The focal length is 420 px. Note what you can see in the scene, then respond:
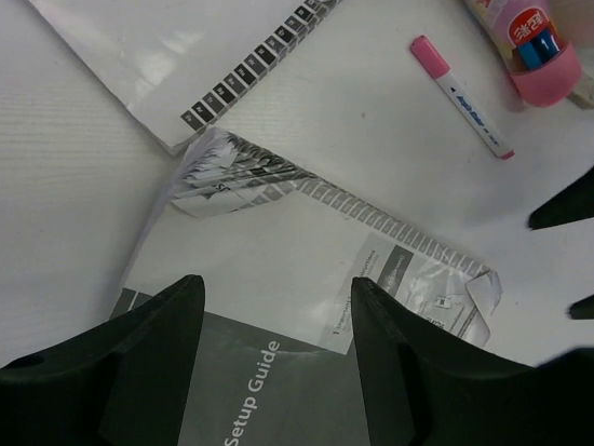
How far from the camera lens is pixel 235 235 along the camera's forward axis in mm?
239

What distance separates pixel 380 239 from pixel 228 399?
0.461 feet

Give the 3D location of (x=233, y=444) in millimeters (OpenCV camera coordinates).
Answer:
(-40, 141, 262)

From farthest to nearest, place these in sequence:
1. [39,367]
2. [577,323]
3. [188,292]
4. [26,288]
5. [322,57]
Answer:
[577,323] → [322,57] → [26,288] → [188,292] → [39,367]

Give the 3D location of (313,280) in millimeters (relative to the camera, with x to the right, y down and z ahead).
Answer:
(11, 37, 273)

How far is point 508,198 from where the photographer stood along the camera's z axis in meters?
0.350

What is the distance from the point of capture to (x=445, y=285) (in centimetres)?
31.2

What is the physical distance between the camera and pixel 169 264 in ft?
0.750

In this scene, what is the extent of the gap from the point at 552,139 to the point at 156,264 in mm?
341

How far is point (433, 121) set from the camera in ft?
1.015

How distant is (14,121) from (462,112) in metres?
0.287

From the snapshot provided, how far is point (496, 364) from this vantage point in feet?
0.236

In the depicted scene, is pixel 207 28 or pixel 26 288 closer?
pixel 26 288

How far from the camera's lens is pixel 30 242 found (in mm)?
210

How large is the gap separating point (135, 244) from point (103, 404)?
170 mm

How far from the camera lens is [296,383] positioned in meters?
0.274

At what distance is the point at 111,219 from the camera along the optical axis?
0.738 feet

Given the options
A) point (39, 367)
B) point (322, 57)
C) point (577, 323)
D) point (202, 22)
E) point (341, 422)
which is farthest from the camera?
point (577, 323)

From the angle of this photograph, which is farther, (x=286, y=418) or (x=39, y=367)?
(x=286, y=418)

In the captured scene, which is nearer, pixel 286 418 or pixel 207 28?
pixel 207 28

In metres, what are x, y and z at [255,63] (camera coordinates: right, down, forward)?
(-0.023, -0.087, 0.232)

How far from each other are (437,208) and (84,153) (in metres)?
0.240

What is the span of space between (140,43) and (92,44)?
0.078ft
